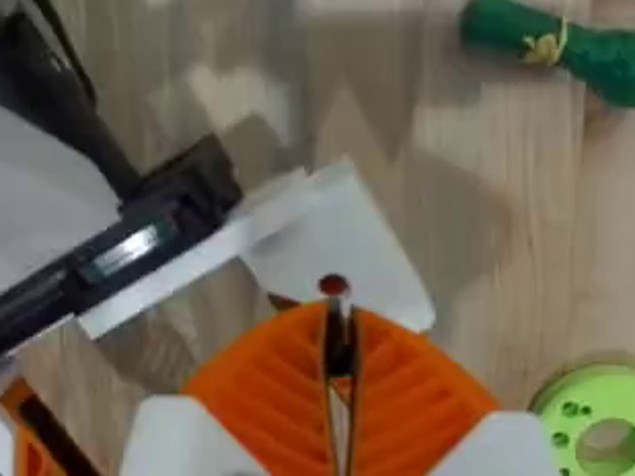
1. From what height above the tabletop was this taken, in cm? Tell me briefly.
The camera is 39 centimetres above the tabletop.
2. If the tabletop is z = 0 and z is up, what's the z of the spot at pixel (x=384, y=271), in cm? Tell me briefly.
The spot at pixel (x=384, y=271) is 18 centimetres above the tabletop.
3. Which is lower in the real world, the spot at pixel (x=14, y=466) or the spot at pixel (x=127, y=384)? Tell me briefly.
The one that's lower is the spot at pixel (x=127, y=384).
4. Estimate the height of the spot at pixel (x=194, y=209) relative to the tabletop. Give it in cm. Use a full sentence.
Relative to the tabletop, the height of the spot at pixel (x=194, y=209) is 20 centimetres.
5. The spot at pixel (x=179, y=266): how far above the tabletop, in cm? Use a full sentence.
Relative to the tabletop, the height of the spot at pixel (x=179, y=266) is 20 centimetres.
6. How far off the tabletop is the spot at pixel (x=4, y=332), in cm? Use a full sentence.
Measured up from the tabletop, the spot at pixel (x=4, y=332) is at 19 centimetres.
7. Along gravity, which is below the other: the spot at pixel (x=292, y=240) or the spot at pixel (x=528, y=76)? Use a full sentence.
Of the spot at pixel (x=292, y=240) and the spot at pixel (x=528, y=76), the spot at pixel (x=528, y=76) is lower.
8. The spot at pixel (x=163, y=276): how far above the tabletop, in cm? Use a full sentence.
Measured up from the tabletop, the spot at pixel (x=163, y=276) is at 20 centimetres.
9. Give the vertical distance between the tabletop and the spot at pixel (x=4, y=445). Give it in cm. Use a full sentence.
Relative to the tabletop, the height of the spot at pixel (x=4, y=445) is 18 centimetres.
